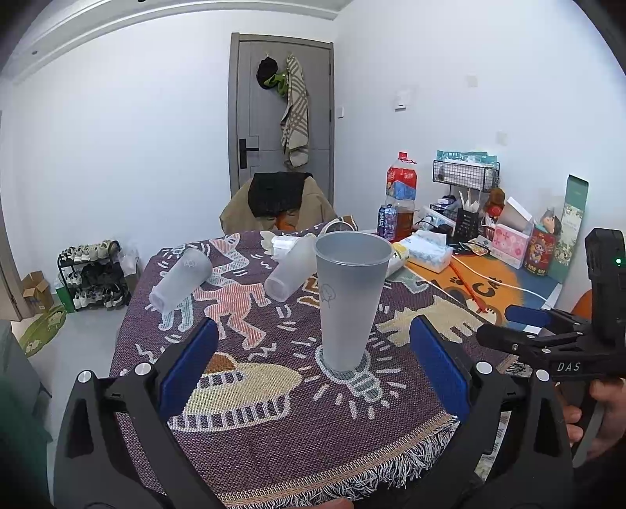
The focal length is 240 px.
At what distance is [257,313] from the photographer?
0.442m

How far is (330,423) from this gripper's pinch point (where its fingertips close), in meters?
0.204

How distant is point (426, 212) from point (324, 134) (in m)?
1.378

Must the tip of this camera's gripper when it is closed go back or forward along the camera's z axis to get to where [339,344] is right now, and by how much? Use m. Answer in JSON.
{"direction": "forward", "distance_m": 0.154}

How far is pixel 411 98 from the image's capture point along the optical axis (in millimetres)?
1081

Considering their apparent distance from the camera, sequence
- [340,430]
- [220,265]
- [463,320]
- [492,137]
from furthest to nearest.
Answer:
[492,137] → [220,265] → [463,320] → [340,430]

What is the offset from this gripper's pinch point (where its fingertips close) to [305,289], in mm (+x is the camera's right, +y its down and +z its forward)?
(-15, 48, 388)

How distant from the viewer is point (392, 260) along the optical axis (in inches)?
20.97

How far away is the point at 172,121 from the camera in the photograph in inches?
55.49

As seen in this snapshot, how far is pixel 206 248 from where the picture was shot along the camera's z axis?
2.148 feet

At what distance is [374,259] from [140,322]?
427mm

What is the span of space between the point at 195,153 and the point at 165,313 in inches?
62.48

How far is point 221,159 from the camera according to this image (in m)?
1.692

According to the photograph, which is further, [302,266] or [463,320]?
[302,266]

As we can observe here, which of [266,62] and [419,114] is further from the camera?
[266,62]

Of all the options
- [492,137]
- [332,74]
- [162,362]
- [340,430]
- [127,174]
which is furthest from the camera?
[332,74]

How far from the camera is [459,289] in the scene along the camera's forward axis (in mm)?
510

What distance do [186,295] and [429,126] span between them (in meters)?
1.294

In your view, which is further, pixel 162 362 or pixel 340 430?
pixel 340 430

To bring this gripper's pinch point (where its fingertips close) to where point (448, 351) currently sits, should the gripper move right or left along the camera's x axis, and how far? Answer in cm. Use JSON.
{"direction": "right", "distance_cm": 5.4}

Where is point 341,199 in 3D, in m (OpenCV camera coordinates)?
(0.252, -0.451, 2.064)

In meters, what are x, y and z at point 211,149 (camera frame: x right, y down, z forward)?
(-0.790, -0.788, 1.629)

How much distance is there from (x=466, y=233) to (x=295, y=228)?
798 millimetres

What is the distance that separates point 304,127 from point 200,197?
98.7cm

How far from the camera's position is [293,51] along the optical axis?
152.3 cm

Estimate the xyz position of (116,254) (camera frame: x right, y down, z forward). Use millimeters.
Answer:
(-1583, 26, 1459)

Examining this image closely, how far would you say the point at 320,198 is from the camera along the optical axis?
113.8cm
